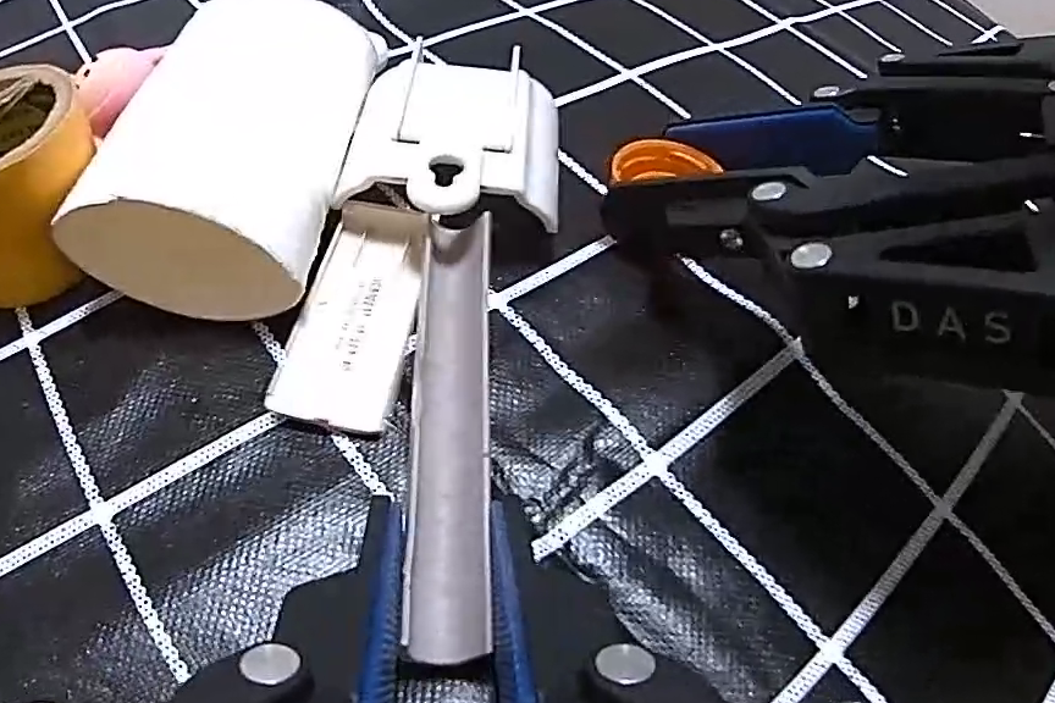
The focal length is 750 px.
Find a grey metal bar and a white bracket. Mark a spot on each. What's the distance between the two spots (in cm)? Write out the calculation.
Grey metal bar: at (449, 430), depth ~ 13.5 cm
White bracket: at (465, 137), depth ~ 17.2 cm
Difference across the image ~ 6.4 cm
Depth difference = 17.2 - 13.5 = 3.7 cm
Distance = sqrt(difference across the image**2 + depth difference**2) = sqrt(6.4**2 + 3.7**2) = 7.4 cm
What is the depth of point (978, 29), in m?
0.297
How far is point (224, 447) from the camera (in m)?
0.142
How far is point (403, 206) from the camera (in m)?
0.169
